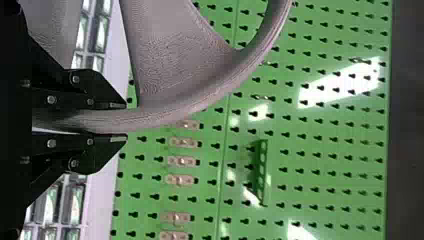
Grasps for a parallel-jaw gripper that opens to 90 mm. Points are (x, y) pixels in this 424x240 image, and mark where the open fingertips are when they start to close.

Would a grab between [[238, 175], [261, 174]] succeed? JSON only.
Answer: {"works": false, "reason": "finger_hits_object"}

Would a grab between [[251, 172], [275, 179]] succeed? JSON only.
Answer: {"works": true}

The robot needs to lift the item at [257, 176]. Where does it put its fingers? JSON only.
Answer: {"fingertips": [[252, 169], [275, 174]]}

